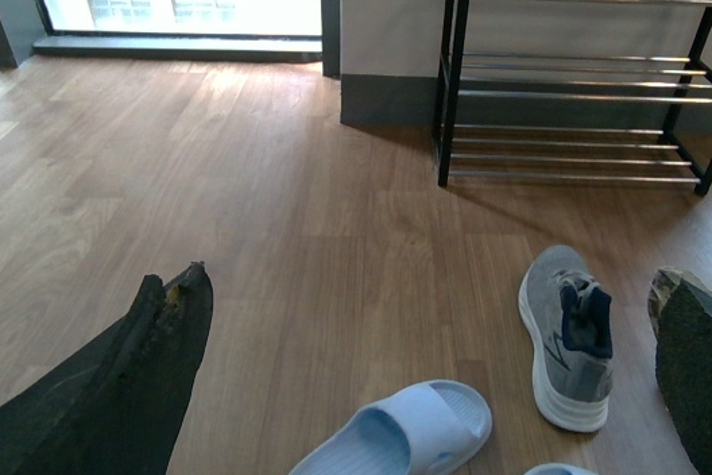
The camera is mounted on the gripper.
<question>Tell me if the sneaker at column 564, row 306 would slide into a 50 mm opening without touching the sides.
1: No 2: Yes</question>
<answer>1</answer>
<question>Determine the length of the sneaker at column 564, row 306.
1: 223 mm 2: 365 mm 3: 136 mm</question>
<answer>1</answer>
<question>Is the sneaker at column 564, row 306 or is the rack at column 634, row 77 the farther one from the camera?
1: the rack 2: the sneaker</question>
<answer>1</answer>
